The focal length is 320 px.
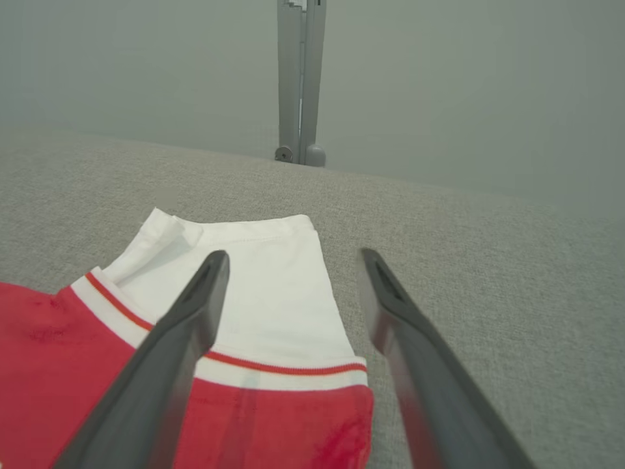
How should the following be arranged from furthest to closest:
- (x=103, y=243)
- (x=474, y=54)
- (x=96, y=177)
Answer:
1. (x=474, y=54)
2. (x=96, y=177)
3. (x=103, y=243)

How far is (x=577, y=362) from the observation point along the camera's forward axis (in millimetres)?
175

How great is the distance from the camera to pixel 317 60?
19.53 inches

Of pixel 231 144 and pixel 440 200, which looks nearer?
pixel 440 200

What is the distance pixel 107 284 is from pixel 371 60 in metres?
0.471

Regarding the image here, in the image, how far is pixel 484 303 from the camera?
0.197 metres

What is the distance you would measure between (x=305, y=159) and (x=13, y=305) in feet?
1.663

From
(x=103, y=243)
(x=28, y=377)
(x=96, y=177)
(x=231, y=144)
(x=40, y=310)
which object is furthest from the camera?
(x=231, y=144)

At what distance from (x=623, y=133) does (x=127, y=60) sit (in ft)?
2.602

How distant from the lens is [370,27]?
1.493ft

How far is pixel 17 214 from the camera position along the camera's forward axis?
21.8cm

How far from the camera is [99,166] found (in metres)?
0.281

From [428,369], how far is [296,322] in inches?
4.16

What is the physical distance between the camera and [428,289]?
0.656ft

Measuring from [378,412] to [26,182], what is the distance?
323 mm

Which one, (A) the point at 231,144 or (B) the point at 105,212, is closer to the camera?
(B) the point at 105,212

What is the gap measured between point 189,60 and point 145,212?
410 mm

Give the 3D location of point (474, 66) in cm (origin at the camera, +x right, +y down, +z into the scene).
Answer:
(22.6, -23.5, 46.3)

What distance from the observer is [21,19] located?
51.3cm

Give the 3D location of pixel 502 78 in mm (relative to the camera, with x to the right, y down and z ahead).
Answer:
(265, -219, 466)

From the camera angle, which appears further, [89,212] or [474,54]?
[474,54]

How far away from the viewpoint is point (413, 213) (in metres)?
0.261

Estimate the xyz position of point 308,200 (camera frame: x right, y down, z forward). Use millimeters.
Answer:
(-3, -27, 259)
